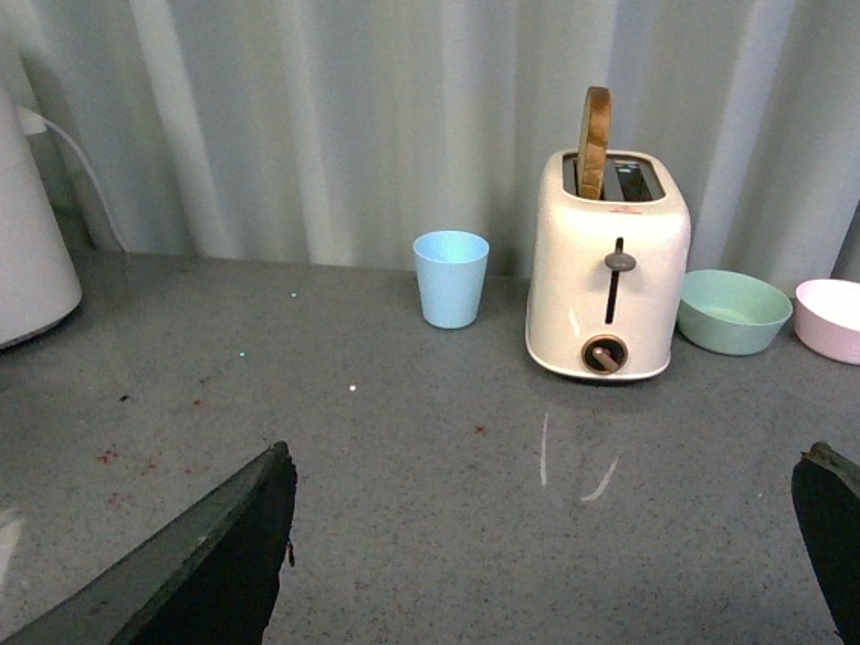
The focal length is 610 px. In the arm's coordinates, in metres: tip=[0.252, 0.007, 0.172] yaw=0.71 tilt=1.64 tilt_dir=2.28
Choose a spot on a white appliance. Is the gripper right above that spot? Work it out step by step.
White appliance: at (608, 259)
Spot straight below the gripper: below the image
Error right in the image ≈ 0.088 m
Error up in the image ≈ 0.366 m
Image right, in the arm's axes = (cos(yaw), sin(yaw)) = (cos(0.71), sin(0.71)) = (0.758, 0.652)
Image up, in the arm's axes = (-sin(yaw), cos(yaw)) = (-0.652, 0.758)
Move = error right · image right + error up · image up = 0.088 · (0.758, 0.652) + 0.366 · (-0.652, 0.758) = (-0.172, 0.335) m
New position = tip + move = (0.252, 0.007) + (-0.172, 0.335) = (0.080, 0.342) m
Distance to move = √((-0.172)² + 0.335²) = 0.377 m
Lined up (within 0.02 m)? 0.377 ≥ 0.02, so no
